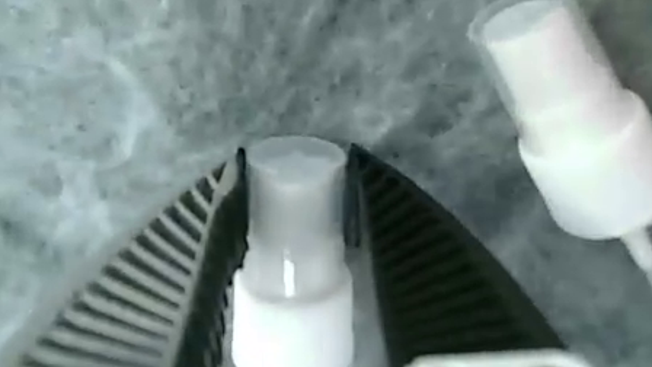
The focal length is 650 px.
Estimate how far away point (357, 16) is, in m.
0.12
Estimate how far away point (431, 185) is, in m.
0.12
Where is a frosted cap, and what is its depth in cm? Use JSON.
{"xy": [545, 58], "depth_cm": 10.6}
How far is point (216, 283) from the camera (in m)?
0.10
